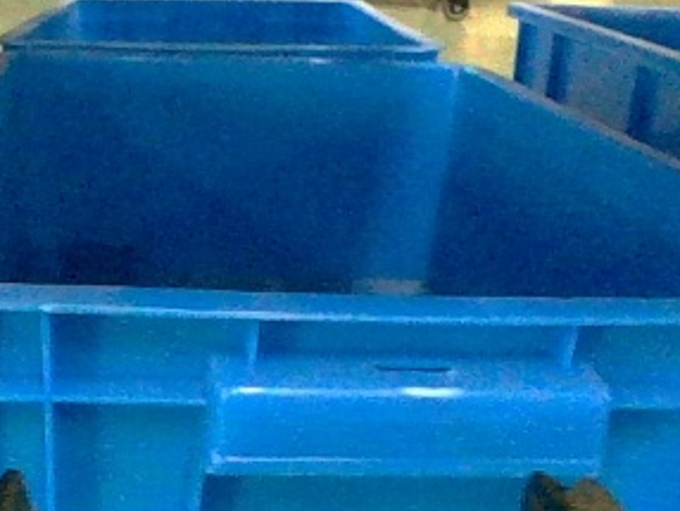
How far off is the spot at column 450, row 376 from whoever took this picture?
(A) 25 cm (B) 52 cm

(A)

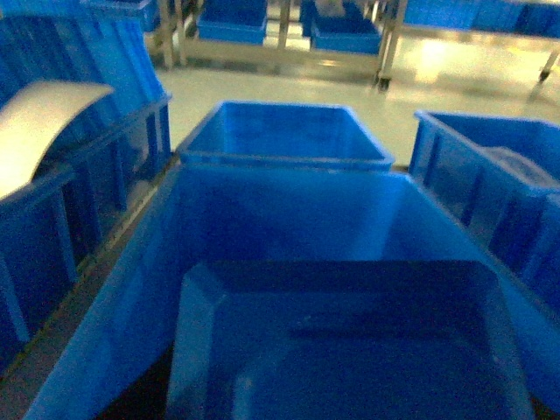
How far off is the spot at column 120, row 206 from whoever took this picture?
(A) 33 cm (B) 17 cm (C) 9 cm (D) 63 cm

(D)

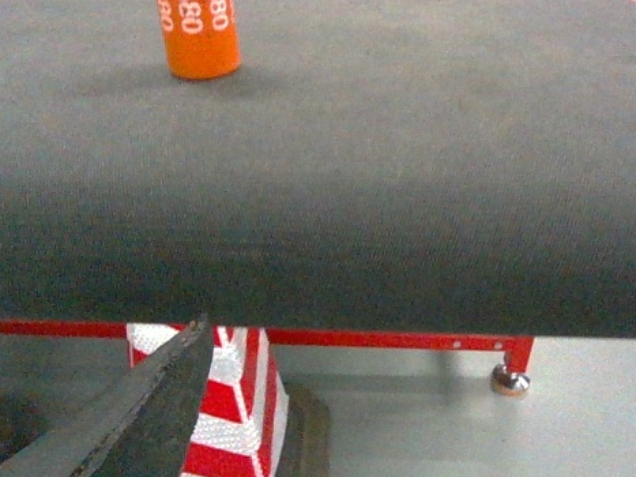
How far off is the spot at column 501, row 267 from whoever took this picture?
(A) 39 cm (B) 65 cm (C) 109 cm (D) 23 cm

(D)

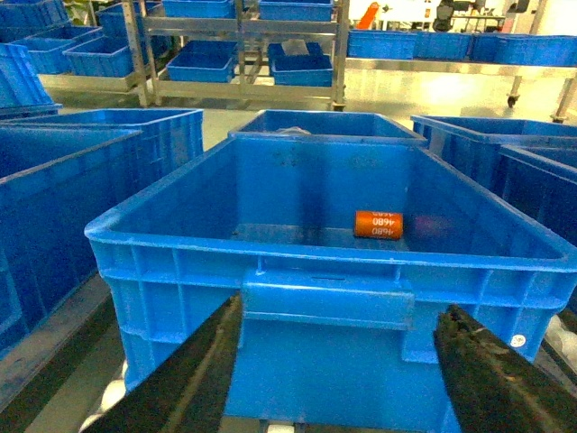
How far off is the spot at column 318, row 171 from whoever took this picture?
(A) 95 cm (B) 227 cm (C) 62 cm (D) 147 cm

(C)

